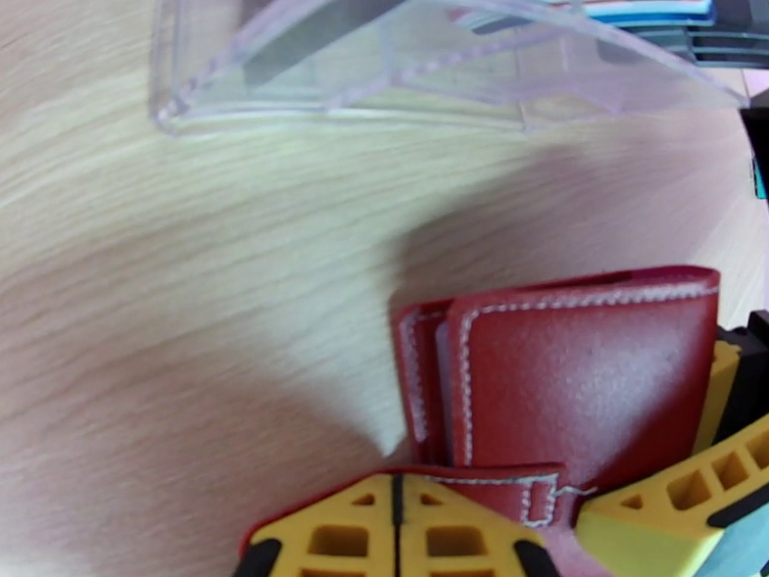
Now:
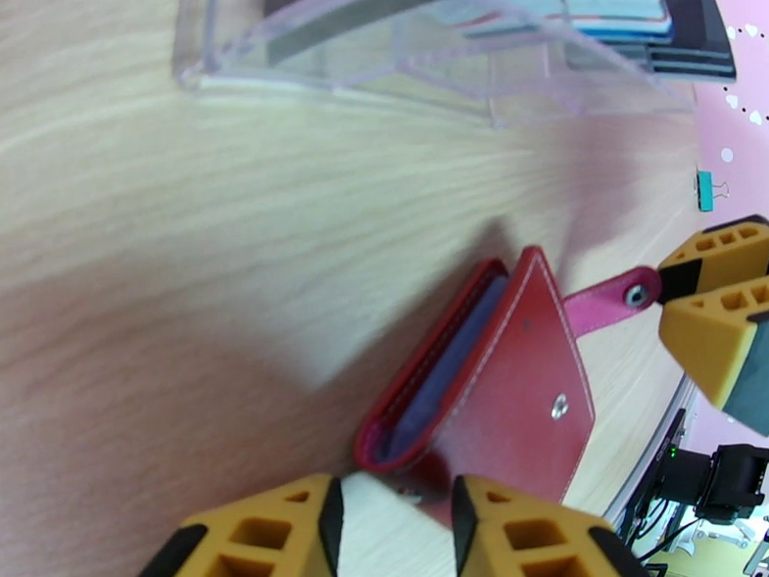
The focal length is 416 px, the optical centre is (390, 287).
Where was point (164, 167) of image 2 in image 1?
[151, 215]
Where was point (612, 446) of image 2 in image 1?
hidden
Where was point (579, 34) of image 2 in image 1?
[596, 23]
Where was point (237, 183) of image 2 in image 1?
[230, 224]
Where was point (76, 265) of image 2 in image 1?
[76, 319]
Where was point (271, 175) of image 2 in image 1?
[267, 212]
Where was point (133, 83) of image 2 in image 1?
[112, 130]
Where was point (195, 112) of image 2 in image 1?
[178, 153]
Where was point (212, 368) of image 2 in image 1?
[217, 413]
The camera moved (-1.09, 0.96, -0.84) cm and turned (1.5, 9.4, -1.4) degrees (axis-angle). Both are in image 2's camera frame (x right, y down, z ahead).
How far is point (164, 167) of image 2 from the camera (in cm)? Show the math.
Same point in image 1: (151, 215)
Lens distortion: too large to triangulate
Estimated depth ≈ 6.5 cm
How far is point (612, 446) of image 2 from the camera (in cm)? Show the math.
Same point in image 1: hidden, so can't triangulate
Estimated depth ≈ 22.9 cm
